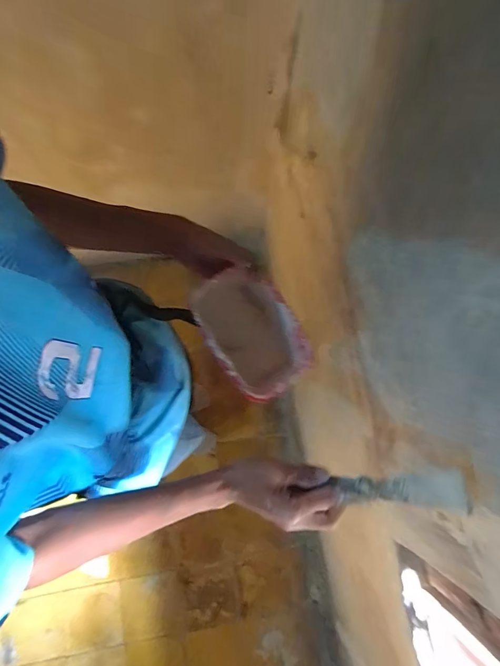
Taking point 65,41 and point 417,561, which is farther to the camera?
point 65,41

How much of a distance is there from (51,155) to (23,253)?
80.7 cm

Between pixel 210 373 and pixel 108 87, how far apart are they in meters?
0.862

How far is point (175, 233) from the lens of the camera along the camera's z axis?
475 millimetres

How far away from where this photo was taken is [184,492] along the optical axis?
1.421ft

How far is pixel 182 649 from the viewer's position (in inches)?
48.71

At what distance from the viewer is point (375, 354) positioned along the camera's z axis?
57.5 cm

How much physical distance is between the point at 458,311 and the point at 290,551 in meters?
1.281

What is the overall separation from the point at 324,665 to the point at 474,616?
3.579ft

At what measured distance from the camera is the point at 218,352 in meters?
0.433

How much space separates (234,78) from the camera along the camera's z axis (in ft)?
2.745

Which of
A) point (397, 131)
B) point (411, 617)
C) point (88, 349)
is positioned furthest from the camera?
point (411, 617)

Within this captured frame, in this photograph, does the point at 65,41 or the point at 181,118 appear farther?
the point at 181,118

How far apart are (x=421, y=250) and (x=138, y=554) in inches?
57.91

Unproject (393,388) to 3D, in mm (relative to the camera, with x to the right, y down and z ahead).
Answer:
(206, 79, 533)

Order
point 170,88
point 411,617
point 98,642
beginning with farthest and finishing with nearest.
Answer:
point 98,642
point 170,88
point 411,617

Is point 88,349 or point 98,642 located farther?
point 98,642

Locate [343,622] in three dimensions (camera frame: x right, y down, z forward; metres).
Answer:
(0.306, 0.944, 1.215)

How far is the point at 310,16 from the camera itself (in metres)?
0.679

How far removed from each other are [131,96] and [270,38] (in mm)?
330

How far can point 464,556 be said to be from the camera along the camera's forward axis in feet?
1.397

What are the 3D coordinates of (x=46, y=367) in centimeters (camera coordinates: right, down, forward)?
(-17.2, 3.0, 31.5)

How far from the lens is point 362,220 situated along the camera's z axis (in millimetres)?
570
